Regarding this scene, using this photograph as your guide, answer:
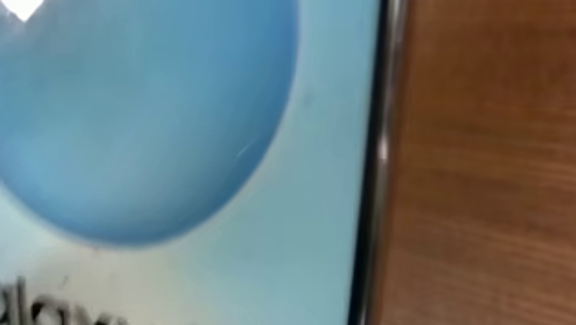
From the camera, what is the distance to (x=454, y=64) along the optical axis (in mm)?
178

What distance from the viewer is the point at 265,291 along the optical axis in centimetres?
6.4

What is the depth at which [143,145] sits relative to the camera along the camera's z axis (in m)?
0.07

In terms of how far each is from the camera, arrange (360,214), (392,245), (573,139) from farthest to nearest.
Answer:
(392,245) → (573,139) → (360,214)

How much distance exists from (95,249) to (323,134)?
0.03 m

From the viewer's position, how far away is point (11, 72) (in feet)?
0.23

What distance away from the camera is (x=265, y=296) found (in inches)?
2.51

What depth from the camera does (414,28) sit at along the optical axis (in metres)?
0.18

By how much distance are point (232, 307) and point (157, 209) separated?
0.55 inches

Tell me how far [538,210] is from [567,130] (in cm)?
2.1

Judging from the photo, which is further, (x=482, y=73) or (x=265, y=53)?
(x=482, y=73)

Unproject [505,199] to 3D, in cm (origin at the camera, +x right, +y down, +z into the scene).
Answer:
(5.6, 1.0, 17.0)

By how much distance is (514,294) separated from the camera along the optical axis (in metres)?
0.17

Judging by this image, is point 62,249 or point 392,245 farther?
point 392,245

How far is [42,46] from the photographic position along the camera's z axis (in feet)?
0.23

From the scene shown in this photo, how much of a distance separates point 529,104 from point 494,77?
0.45 inches

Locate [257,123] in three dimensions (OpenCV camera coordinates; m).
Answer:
(-0.003, -0.004, 0.061)

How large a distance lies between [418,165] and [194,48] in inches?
5.17

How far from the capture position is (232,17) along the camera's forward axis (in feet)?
0.20

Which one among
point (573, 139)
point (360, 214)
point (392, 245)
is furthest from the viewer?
point (392, 245)

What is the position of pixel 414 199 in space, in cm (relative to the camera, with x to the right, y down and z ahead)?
(3.6, 1.1, 18.5)

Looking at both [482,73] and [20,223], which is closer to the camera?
[20,223]
